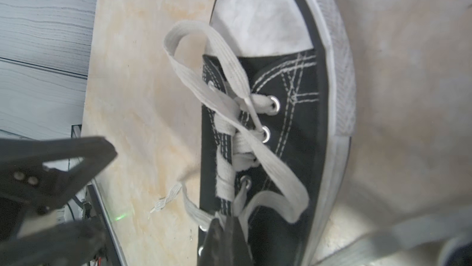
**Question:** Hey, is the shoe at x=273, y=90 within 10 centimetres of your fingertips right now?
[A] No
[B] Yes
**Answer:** [B] Yes

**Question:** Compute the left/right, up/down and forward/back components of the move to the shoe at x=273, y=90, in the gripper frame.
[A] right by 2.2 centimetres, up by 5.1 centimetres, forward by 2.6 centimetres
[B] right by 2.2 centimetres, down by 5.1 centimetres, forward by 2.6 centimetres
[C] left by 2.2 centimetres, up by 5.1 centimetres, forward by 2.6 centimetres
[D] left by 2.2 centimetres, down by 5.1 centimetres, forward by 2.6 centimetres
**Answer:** [A] right by 2.2 centimetres, up by 5.1 centimetres, forward by 2.6 centimetres

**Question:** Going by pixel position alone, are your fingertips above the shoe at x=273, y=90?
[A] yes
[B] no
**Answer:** [B] no

